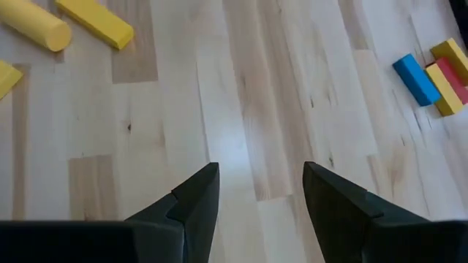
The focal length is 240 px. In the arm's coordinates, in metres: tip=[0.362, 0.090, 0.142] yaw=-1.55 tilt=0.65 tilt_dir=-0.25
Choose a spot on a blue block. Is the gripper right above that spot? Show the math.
Blue block: at (420, 85)
Where the gripper would land: (220, 186)
Error right in the picture ≈ 0.277 m
Error up in the picture ≈ 0.140 m
Picture right, in the arm's axes = (cos(yaw), sin(yaw)) = (cos(-1.55), sin(-1.55)) = (0.021, -1.000)
Picture up, in the arm's axes = (-sin(yaw), cos(yaw)) = (1.000, 0.021)
Move = error right · picture right + error up · picture up = 0.277 · (0.021, -1.000) + 0.140 · (1.000, 0.021) = (0.146, -0.274) m
Goal = tip + move = (0.362, 0.090) + (0.146, -0.274) = (0.508, -0.184) m
Length of the move = √(0.146² + (-0.274)²) = 0.310 m
Lined up (within 0.02 m)? 0.310 ≥ 0.02, so no
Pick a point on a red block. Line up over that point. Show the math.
Red block: at (442, 62)
Where the gripper would land: (220, 186)
Error right in the picture ≈ 0.328 m
Error up in the picture ≈ 0.181 m
Picture right, in the arm's axes = (cos(yaw), sin(yaw)) = (cos(-1.55), sin(-1.55)) = (0.021, -1.000)
Picture up, in the arm's axes = (-sin(yaw), cos(yaw)) = (1.000, 0.021)
Move = error right · picture right + error up · picture up = 0.328 · (0.021, -1.000) + 0.181 · (1.000, 0.021) = (0.188, -0.324) m
Goal = tip + move = (0.362, 0.090) + (0.188, -0.324) = (0.550, -0.234) m
Length of the move = √(0.188² + (-0.324)²) = 0.375 m
Lined up already (within 0.02 m)? 0.375 ≥ 0.02, so no
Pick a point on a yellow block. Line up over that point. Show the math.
Yellow block: at (449, 104)
Where the gripper would land: (220, 186)
Error right in the picture ≈ 0.323 m
Error up in the picture ≈ 0.114 m
Picture right, in the arm's axes = (cos(yaw), sin(yaw)) = (cos(-1.55), sin(-1.55)) = (0.021, -1.000)
Picture up, in the arm's axes = (-sin(yaw), cos(yaw)) = (1.000, 0.021)
Move = error right · picture right + error up · picture up = 0.323 · (0.021, -1.000) + 0.114 · (1.000, 0.021) = (0.121, -0.321) m
Goal = tip + move = (0.362, 0.090) + (0.121, -0.321) = (0.483, -0.231) m
Length of the move = √(0.121² + (-0.321)²) = 0.343 m
Lined up already (within 0.02 m)? 0.343 ≥ 0.02, so no
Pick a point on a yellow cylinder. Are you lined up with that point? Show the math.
Yellow cylinder: at (23, 15)
Where the gripper would land: (220, 186)
Error right in the picture ≈ -0.187 m
Error up in the picture ≈ 0.148 m
Picture right, in the arm's axes = (cos(yaw), sin(yaw)) = (cos(-1.55), sin(-1.55)) = (0.021, -1.000)
Picture up, in the arm's axes = (-sin(yaw), cos(yaw)) = (1.000, 0.021)
Move = error right · picture right + error up · picture up = -0.187 · (0.021, -1.000) + 0.148 · (1.000, 0.021) = (0.144, 0.190) m
Goal = tip + move = (0.362, 0.090) + (0.144, 0.190) = (0.506, 0.280) m
Length of the move = √(0.144² + 0.190²) = 0.238 m
Lined up (within 0.02 m)? 0.238 ≥ 0.02, so no
